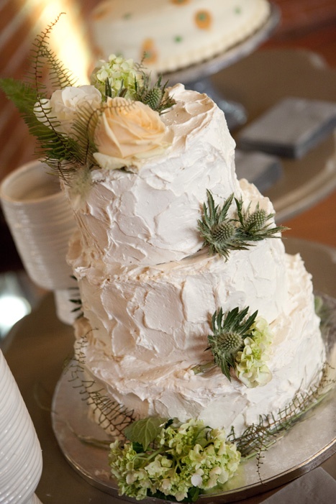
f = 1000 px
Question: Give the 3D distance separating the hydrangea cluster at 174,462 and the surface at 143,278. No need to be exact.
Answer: 0.18 m.

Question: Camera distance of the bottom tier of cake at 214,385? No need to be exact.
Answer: 0.98 m.

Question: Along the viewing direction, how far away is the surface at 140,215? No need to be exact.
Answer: 0.94 m.

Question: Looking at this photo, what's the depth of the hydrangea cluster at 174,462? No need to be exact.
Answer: 0.97 m.

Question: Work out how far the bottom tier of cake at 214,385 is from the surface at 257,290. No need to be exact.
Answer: 0.10 m.

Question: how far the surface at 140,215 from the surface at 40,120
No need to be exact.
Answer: 0.13 m.

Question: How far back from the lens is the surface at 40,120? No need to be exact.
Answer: 0.94 m.

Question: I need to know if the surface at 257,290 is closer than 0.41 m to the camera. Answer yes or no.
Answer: No.

